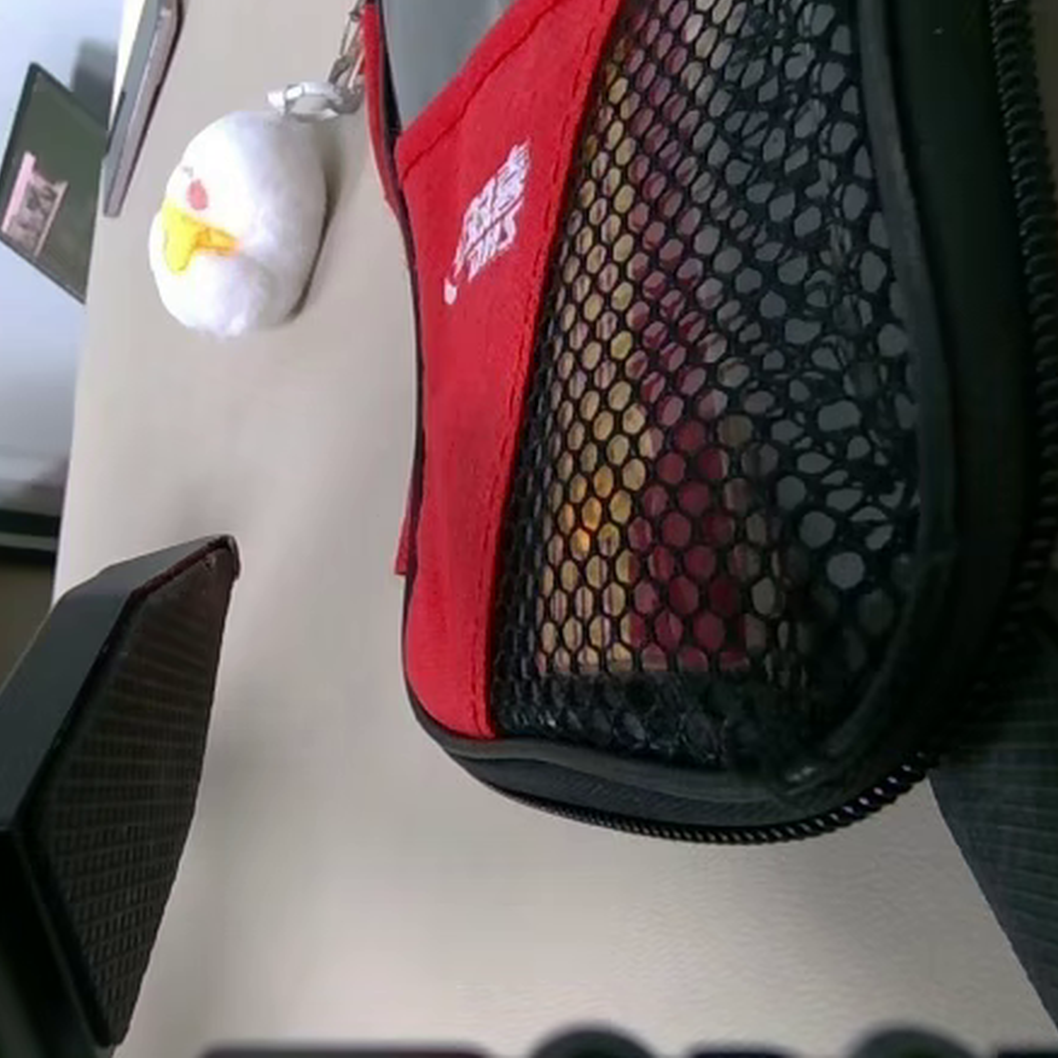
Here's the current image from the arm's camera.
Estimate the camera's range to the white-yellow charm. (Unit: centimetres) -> 28.0 centimeters.
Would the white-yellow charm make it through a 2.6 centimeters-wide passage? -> Nope.
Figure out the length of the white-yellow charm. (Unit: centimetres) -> 6.8 centimeters.
